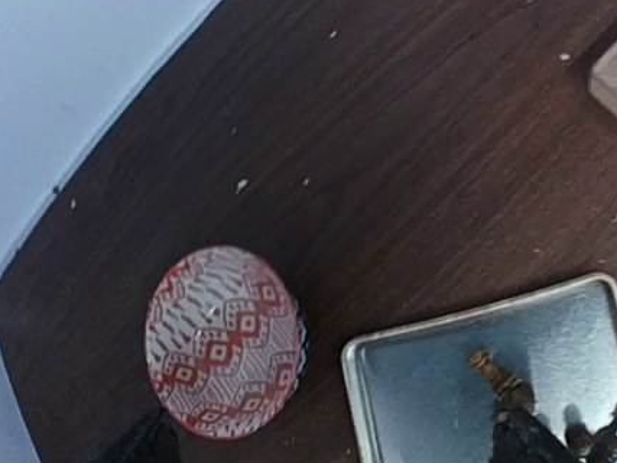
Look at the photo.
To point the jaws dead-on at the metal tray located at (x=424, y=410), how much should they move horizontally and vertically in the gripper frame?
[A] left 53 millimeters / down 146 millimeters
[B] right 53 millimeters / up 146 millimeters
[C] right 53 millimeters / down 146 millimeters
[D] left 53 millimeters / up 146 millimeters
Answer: C
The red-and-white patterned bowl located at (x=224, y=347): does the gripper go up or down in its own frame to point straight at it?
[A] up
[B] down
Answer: B
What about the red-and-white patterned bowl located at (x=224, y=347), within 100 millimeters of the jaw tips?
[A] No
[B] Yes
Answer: A
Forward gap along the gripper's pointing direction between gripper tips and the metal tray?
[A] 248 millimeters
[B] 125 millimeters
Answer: B
